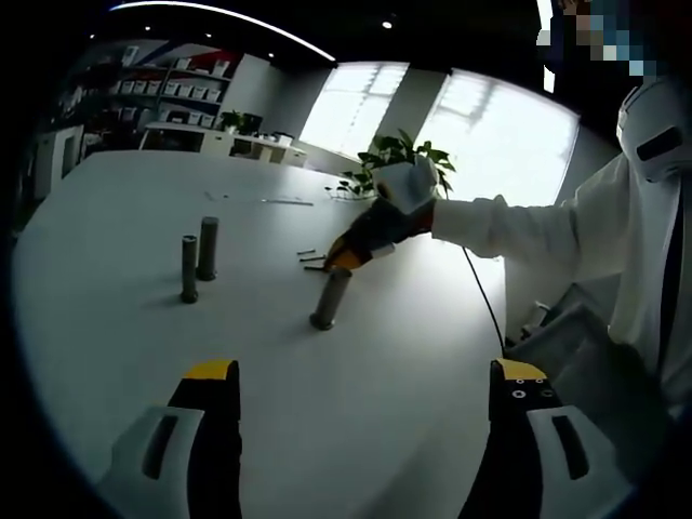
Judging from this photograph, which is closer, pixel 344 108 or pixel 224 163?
pixel 224 163

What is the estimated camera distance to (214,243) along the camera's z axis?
195 mm

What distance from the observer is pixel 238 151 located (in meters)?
3.324

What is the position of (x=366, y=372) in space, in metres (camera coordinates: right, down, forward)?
(0.005, 0.100, 0.196)

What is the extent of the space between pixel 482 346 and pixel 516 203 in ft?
7.378

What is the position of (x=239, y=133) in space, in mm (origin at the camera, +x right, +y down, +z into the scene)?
(-1852, -1998, 2723)

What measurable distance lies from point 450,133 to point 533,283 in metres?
1.899

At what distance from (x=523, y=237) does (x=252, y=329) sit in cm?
34.4

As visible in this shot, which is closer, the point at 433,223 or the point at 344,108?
the point at 433,223

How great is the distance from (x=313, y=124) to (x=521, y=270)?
13.104 ft

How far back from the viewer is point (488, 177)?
2044 millimetres

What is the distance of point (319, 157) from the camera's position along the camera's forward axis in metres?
3.453

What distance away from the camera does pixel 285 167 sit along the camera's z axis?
1041 millimetres

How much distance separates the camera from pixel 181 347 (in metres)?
0.129

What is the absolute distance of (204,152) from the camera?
6.554 ft

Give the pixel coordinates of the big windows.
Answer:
(476, 124)

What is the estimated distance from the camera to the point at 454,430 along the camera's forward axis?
161mm

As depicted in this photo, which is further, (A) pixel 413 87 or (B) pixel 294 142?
(B) pixel 294 142
